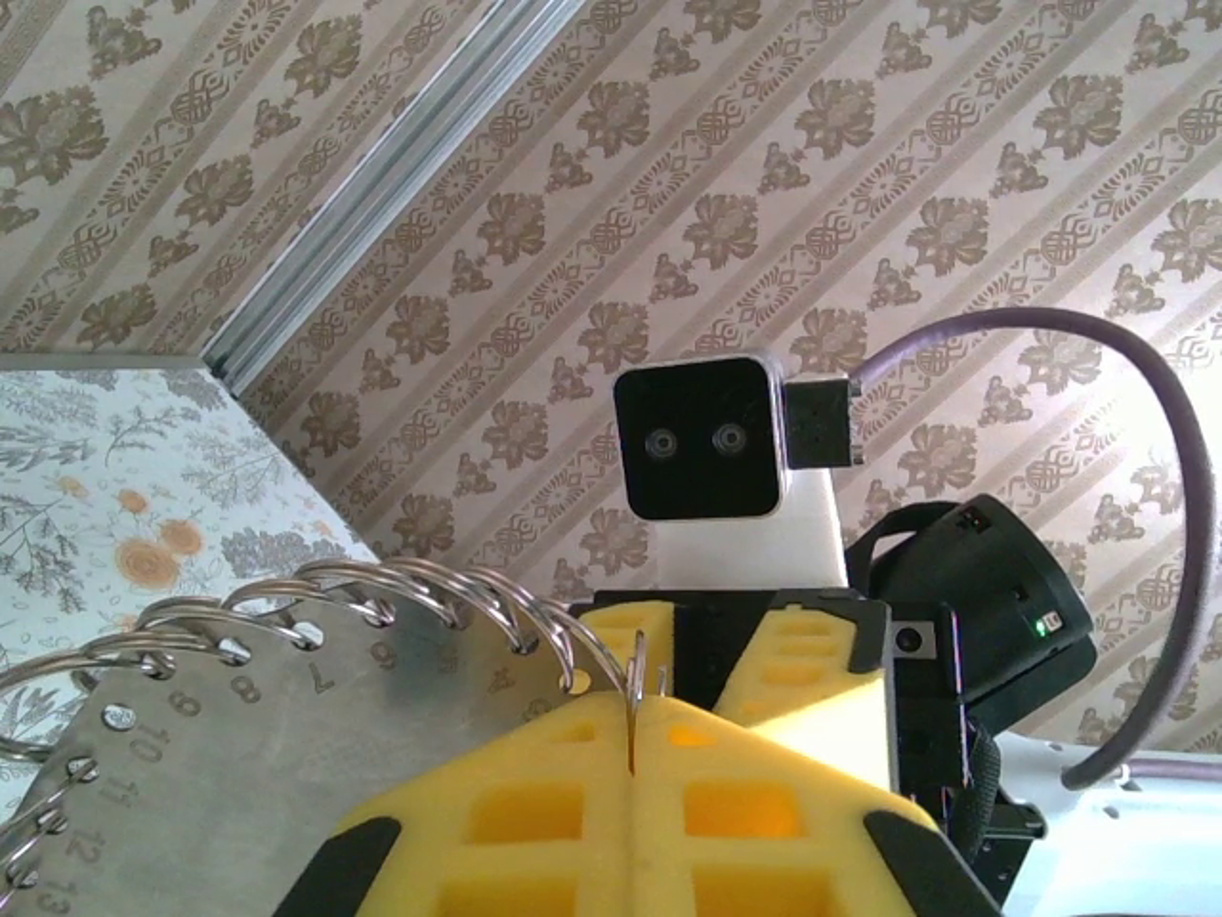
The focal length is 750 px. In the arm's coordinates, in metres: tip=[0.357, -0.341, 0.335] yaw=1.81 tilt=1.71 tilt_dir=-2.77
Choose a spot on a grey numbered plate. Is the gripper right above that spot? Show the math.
Grey numbered plate: at (294, 753)
Spot straight below the gripper: below the picture
Offset right in the picture ≈ -0.028 m
Offset up in the picture ≈ 0.016 m
Picture right, in the arm's axes = (cos(yaw), sin(yaw)) = (cos(1.81), sin(1.81)) = (-0.237, 0.972)
Picture up, in the arm's axes = (-sin(yaw), cos(yaw)) = (-0.972, -0.237)
Move = offset right * picture right + offset up * picture up = -0.028 * (-0.237, 0.972) + 0.016 * (-0.972, -0.237) = (-0.009, -0.031) m
Goal = tip + move = (0.357, -0.341) + (-0.009, -0.031) = (0.348, -0.372) m
Length of the move = sqrt((-0.009)^2 + (-0.031)^2) = 0.032 m
Lined up (within 0.02 m)? 0.032 >= 0.02, so no
